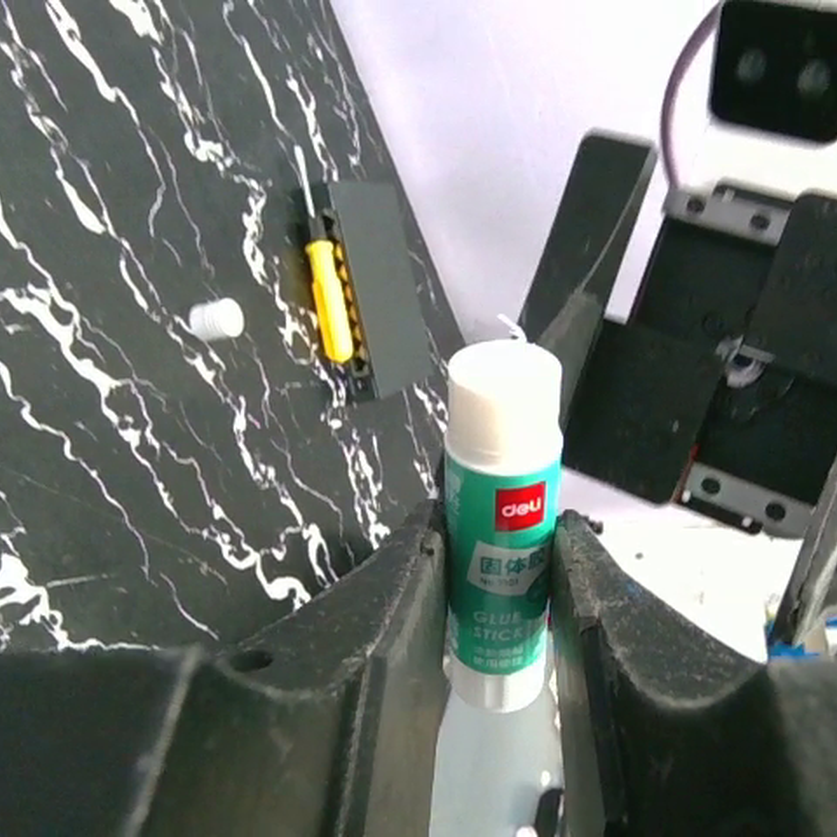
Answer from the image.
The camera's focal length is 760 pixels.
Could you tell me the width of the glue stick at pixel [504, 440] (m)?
I'd say 0.017 metres.
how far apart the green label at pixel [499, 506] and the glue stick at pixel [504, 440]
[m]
Straight line: 0.012 metres.
